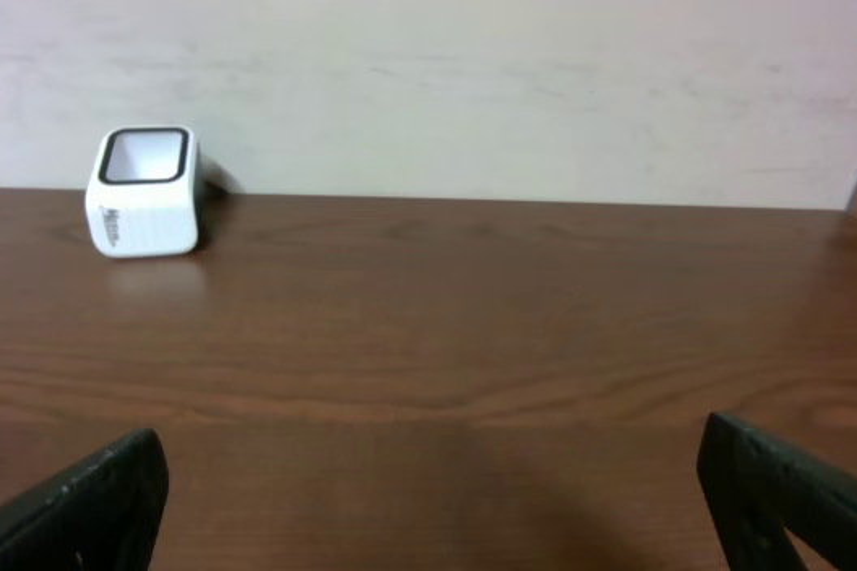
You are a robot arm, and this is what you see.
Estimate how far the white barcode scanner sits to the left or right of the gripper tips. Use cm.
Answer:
Left: 24.2 centimeters
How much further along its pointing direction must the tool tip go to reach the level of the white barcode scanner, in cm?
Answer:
36.8 centimeters
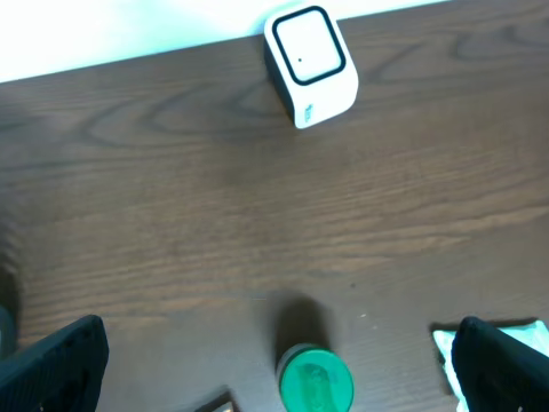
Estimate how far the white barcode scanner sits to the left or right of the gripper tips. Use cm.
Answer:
Right: 3.8 centimeters
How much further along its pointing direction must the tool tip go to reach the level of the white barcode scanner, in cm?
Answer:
39.8 centimeters
